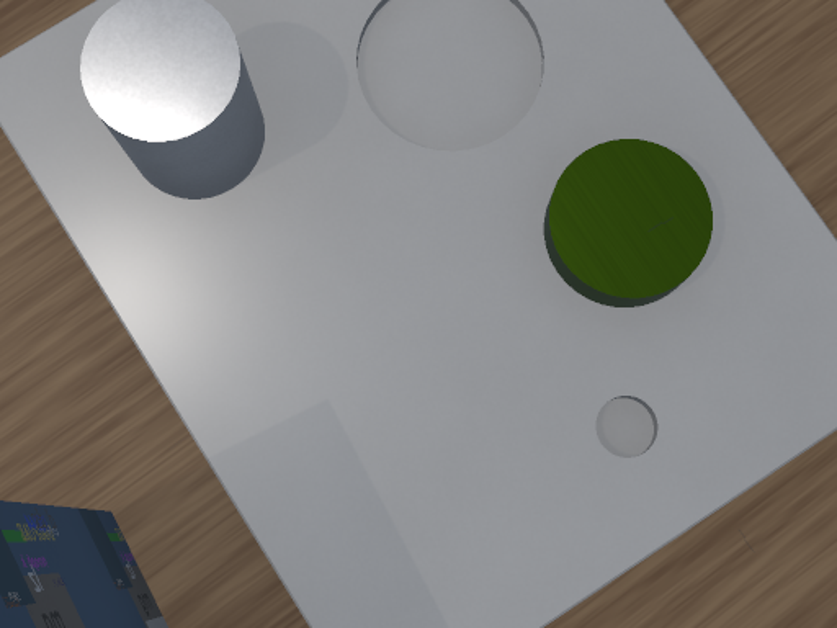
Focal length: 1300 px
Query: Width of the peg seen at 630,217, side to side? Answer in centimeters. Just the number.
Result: 3
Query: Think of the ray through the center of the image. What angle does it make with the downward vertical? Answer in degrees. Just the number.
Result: 10
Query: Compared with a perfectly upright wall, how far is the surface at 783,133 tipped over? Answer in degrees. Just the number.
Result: 90
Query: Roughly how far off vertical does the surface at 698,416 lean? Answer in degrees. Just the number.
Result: 90
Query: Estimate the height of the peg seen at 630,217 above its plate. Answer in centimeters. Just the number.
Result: 1
